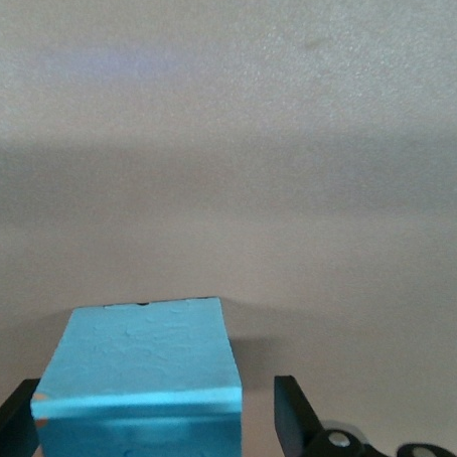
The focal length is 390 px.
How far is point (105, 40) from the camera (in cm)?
13.8
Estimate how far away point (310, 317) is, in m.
0.172
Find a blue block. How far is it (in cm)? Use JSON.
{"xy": [138, 399], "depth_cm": 11.1}
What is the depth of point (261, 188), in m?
0.155
